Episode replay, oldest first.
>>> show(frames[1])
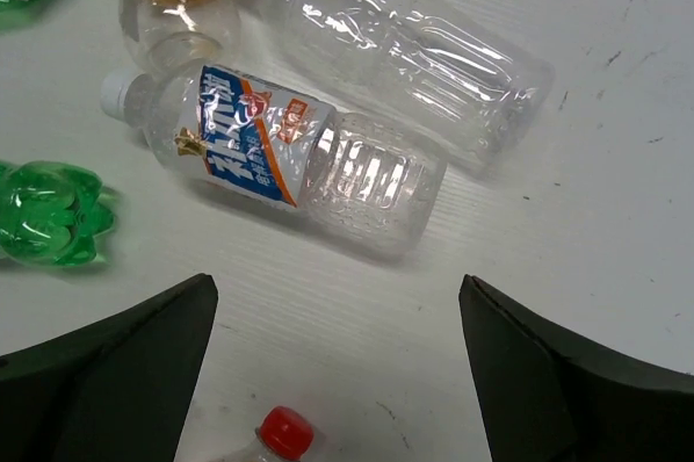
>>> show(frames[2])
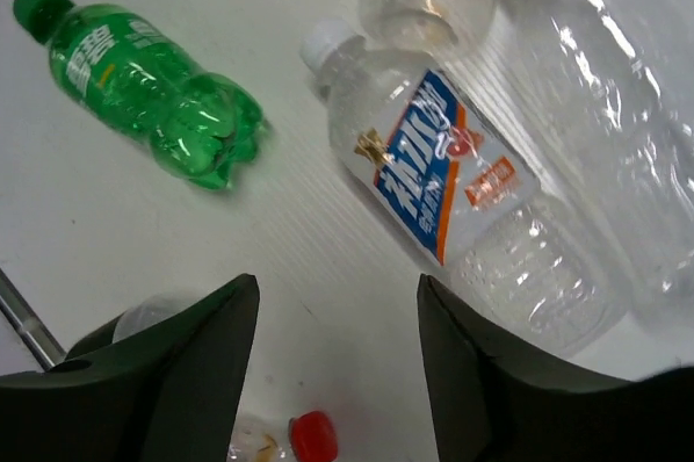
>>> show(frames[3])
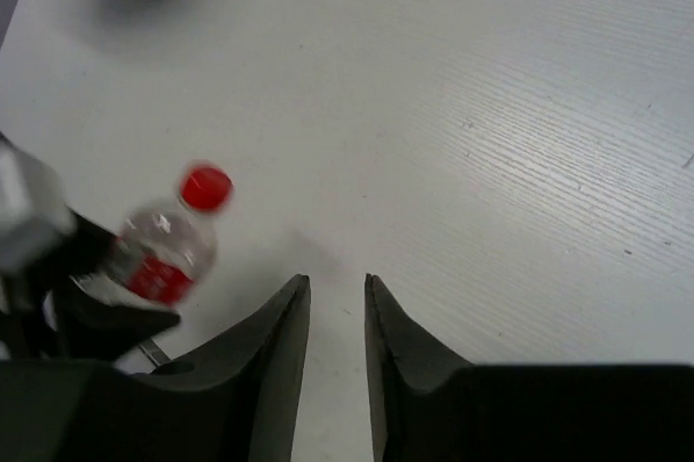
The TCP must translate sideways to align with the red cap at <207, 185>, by 62 millimeters to the left.
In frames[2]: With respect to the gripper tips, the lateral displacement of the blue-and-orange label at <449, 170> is 46 millimeters to the right.
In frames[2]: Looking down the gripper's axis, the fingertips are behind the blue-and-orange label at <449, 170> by 65 millimeters.
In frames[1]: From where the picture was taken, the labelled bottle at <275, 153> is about 229 millimeters away.
